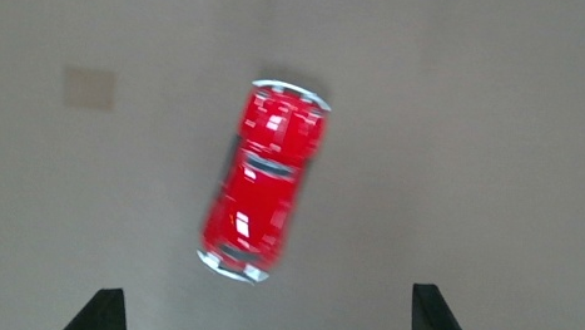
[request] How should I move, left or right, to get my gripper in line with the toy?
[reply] Left
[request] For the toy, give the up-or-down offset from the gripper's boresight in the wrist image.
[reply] 0.6 inches up
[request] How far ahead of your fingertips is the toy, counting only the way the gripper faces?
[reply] 3.8 inches
